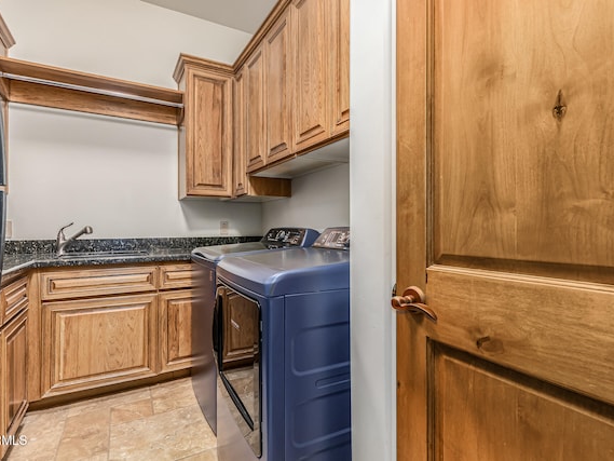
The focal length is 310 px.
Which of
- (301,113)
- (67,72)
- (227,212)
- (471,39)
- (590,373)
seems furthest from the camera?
(227,212)

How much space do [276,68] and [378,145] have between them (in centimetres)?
137

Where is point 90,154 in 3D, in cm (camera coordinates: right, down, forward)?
(-177, -62, 248)

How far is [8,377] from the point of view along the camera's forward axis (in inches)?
58.8

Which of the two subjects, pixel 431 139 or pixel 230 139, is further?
pixel 230 139

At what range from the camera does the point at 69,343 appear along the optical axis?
199cm

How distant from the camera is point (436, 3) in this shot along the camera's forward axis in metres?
0.74

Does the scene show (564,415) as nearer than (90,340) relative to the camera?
Yes

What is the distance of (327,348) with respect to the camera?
1.16 metres

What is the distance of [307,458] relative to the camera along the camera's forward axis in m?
1.10

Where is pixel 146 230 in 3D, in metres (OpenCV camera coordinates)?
(-1.42, 0.00, 2.70)

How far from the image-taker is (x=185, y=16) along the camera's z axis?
9.22ft

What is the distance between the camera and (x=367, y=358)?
981 mm

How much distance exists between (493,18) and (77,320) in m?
2.55

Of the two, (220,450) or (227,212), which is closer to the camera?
(220,450)

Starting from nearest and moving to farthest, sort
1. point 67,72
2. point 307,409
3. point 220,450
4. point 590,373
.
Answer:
point 590,373
point 307,409
point 220,450
point 67,72

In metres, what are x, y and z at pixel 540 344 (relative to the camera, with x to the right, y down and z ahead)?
(0.41, 0.20, 0.57)

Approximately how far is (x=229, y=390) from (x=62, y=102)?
250 cm

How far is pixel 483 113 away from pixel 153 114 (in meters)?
2.77

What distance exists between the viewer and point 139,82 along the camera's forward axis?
8.61 feet

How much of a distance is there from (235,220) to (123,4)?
6.75ft

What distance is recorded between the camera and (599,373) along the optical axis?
1.63 feet

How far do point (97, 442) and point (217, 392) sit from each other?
79 cm
